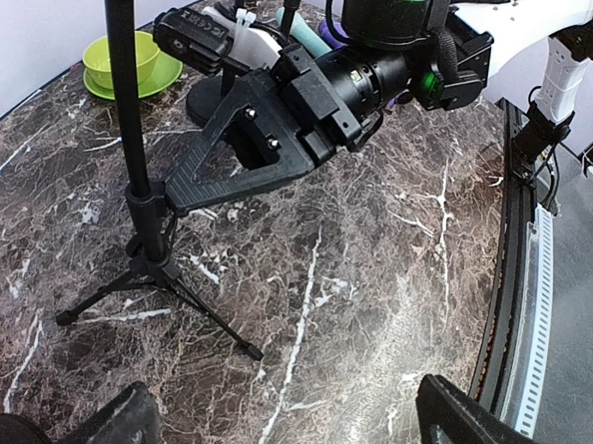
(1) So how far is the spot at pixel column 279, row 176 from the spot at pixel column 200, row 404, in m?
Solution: 0.210m.
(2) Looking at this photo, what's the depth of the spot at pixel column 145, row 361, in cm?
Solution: 26.5cm.
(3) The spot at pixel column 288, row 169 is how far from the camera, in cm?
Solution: 18.2cm.
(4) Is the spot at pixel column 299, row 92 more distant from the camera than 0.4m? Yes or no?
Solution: No.
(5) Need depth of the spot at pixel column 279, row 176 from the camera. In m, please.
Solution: 0.182m.
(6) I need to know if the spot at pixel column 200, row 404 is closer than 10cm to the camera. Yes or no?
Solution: No.
